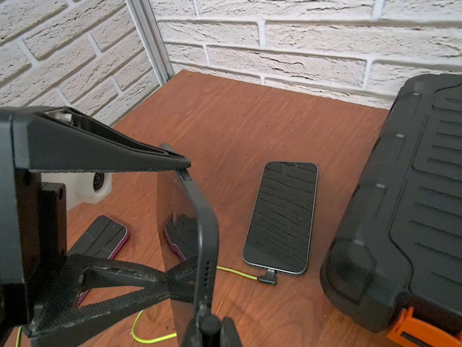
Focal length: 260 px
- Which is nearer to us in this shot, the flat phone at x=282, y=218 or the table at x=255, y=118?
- The flat phone
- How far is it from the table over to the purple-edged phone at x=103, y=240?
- 30.5 cm
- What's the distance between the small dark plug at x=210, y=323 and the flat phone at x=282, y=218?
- 23.7 cm
